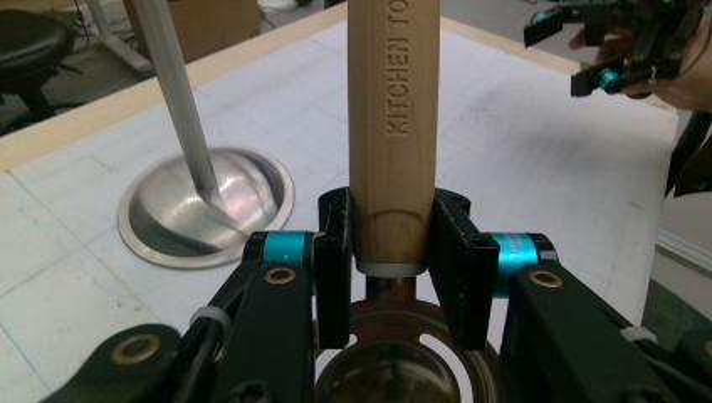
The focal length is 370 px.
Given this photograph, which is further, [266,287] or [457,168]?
[457,168]

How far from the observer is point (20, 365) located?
0.730 feet

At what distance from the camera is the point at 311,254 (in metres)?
0.079

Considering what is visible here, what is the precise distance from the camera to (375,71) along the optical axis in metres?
0.084

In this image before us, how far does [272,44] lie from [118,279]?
0.405 metres

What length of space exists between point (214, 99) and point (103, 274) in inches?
9.44

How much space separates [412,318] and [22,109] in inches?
60.87

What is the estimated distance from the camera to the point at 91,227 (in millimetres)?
295

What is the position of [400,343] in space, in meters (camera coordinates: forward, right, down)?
(0.087, 0.011, 0.034)

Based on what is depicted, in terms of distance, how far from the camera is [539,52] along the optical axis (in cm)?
61.7

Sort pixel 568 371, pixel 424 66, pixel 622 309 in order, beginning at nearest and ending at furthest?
pixel 568 371 → pixel 424 66 → pixel 622 309

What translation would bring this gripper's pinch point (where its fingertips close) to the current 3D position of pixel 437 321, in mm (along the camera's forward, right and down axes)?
(-22, 11, 23)

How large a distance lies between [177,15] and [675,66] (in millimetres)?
1729

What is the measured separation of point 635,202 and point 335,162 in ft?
1.014

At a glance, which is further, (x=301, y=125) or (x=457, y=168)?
(x=301, y=125)

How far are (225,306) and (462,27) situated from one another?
2.396 ft

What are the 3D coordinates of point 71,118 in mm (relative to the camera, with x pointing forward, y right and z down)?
(411, -324, -95)

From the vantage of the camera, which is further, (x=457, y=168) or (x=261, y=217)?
(x=457, y=168)

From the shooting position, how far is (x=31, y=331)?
0.774 feet

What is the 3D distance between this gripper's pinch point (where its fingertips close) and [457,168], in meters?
0.287

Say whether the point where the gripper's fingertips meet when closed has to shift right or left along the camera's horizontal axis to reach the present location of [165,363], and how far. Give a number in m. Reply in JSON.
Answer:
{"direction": "left", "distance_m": 0.037}

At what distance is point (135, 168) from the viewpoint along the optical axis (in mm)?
344

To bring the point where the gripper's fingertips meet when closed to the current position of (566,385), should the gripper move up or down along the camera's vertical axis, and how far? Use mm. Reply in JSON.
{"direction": "down", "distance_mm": 17}

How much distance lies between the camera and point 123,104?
430 mm

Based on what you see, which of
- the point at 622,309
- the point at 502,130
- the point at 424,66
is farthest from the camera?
the point at 502,130

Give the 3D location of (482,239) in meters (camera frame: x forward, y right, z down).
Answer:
(0.069, 0.024, 0.007)

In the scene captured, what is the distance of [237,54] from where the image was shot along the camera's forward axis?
513 mm
